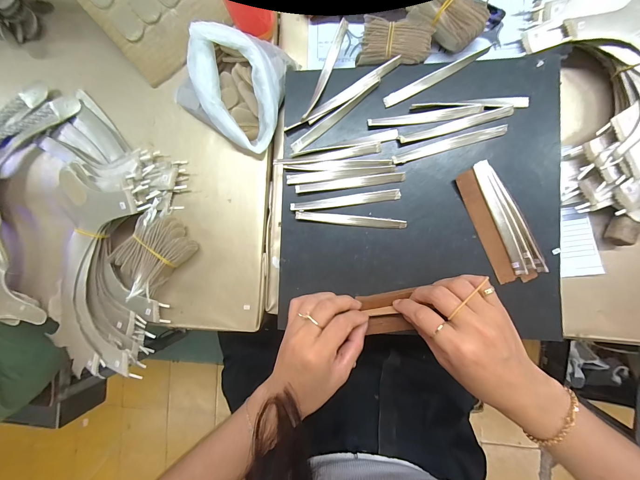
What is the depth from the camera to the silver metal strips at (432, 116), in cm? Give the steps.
Opposite edges: (368, 126), (483, 109)
Actual size across the view ≈ 12.8 cm
Apparent size = √((483 - 368)² + (126 - 109)²) = 116 px
Focal length ≈ 280 px
Distance from the camera = focal length · actual size / apparent size = 280 · 12.8 / 116 = 30.9 cm
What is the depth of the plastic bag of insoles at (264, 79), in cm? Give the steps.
Opposite edges: (188, 30), (296, 69)
Actual size across the view ≈ 13.4 cm
Apparent size = √((296 - 188)² + (69 - 30)²) = 115 px
Distance from the camera = focal length · actual size / apparent size = 280 · 13.4 / 115 = 32.6 cm
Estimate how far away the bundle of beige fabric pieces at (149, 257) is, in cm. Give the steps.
Opposite edges: (121, 282), (183, 224)
Actual size across the view ≈ 10.3 cm
Apparent size = √((183 - 121)² + (282 - 224)²) = 85 px
Distance from the camera = focal length · actual size / apparent size = 280 · 10.3 / 85 = 33.9 cm
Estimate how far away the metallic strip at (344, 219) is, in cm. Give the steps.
Opposite edges: (295, 216), (407, 225)
Actual size across the view ≈ 12.7 cm
Apparent size = √((407 - 295)² + (225 - 216)²) = 112 px
Distance from the camera = focal length · actual size / apparent size = 280 · 12.7 / 112 = 31.8 cm
